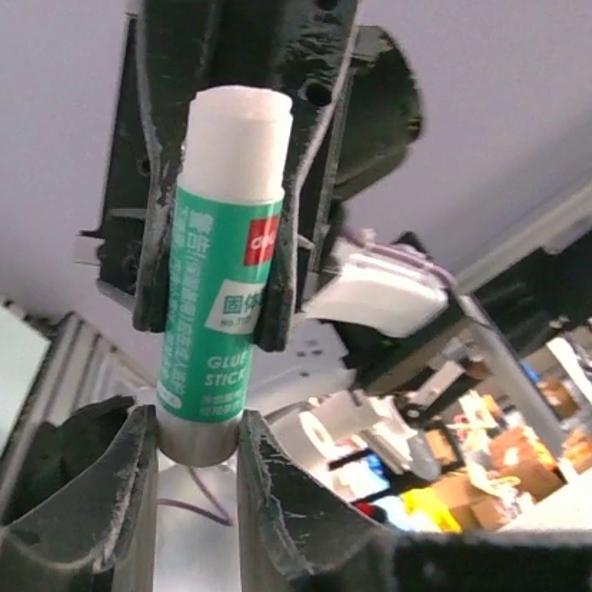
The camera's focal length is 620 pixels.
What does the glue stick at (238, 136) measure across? 1.8 centimetres
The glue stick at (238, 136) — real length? 7.6 centimetres
